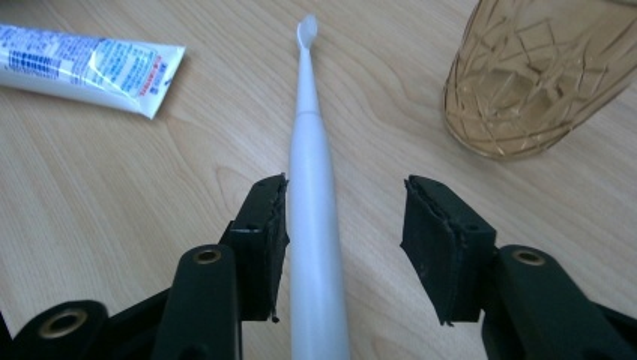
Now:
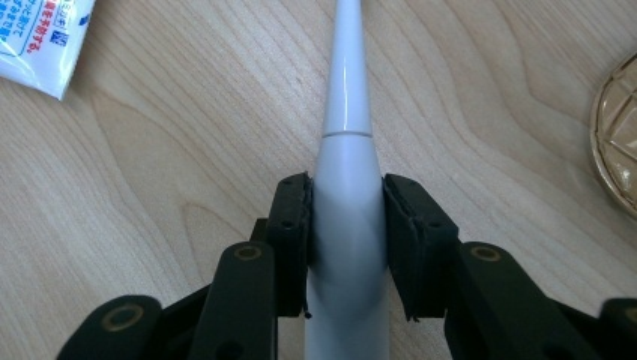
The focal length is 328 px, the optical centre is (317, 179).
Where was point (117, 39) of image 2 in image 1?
[183, 92]
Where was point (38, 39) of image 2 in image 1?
[144, 90]
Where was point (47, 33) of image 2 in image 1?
[148, 88]
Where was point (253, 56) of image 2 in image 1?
[257, 94]
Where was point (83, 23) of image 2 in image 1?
[166, 84]
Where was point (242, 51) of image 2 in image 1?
[251, 92]
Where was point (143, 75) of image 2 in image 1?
[196, 107]
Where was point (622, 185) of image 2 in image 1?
[459, 132]
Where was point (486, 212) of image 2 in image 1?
[392, 157]
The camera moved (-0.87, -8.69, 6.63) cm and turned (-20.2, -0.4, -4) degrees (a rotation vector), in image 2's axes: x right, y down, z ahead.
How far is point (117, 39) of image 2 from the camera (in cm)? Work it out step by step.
In image 1: (183, 92)
Lens distortion: small
With the camera's turn undone = (183, 92) rotated by (20.2, 0.4, 4) degrees = (173, -62)
Disparity in y = -62 − 39 = -101 px
Pixels from centre = -62 − 179 = -241 px
Depth = (focal length × move down − pixels from centre × move ahead) / disparity = (328 × (-8.69) − (-241) × 6.63) / (-101) = (-2850.32 − (-1597.83)) / (-101) = -1252.49 / (-101) = 12.4 cm
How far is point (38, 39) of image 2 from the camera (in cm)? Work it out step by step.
In image 1: (144, 90)
Lens distortion: small
With the camera's turn undone = (144, 90) rotated by (20.2, 0.4, 4) degrees = (127, -69)
Disparity in y = -69 − 39 = -108 px
Pixels from centre = -69 − 179 = -248 px
Depth = (focal length × move down − pixels from centre × move ahead) / disparity = (328 × (-8.69) − (-248) × 6.63) / (-108) = (-2850.32 − (-1644.24)) / (-108) = -1206.08 / (-108) = 11.2 cm
